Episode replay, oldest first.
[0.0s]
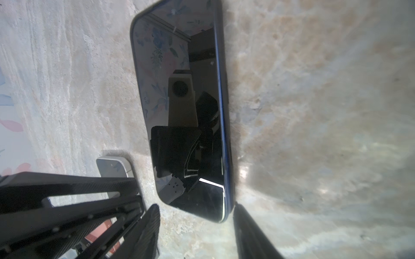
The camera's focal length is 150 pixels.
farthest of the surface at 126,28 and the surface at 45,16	the surface at 45,16
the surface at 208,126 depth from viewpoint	10.2 centimeters
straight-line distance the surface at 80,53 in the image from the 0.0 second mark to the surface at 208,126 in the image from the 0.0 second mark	18.3 centimeters
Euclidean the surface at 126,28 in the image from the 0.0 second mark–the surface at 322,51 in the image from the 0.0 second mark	14.5 centimeters
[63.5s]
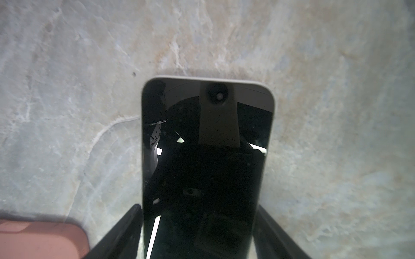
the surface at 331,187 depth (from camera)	8.9 centimeters
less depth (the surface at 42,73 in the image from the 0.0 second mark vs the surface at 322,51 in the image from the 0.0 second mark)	the surface at 322,51 in the image from the 0.0 second mark
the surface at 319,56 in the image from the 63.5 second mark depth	7.5 centimeters
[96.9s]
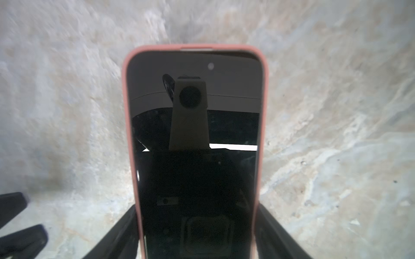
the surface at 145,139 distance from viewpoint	7.9 centimeters
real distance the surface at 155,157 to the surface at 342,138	14.1 centimeters
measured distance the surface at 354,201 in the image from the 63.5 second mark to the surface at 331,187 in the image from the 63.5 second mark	1.7 centimeters
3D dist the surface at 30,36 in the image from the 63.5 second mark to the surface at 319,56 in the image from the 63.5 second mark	16.0 centimeters
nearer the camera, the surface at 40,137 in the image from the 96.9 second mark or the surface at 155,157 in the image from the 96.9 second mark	the surface at 155,157 in the image from the 96.9 second mark
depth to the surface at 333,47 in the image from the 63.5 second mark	7.3 centimeters
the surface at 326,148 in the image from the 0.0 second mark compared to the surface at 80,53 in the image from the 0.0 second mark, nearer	the surface at 326,148 in the image from the 0.0 second mark
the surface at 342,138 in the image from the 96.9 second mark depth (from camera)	11.4 centimeters
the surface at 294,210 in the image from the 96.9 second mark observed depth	12.7 centimeters
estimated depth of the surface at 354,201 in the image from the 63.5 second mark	9.0 centimeters
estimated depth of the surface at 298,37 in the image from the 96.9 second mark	10.0 centimeters
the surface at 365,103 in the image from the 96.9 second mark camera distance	10.8 centimeters
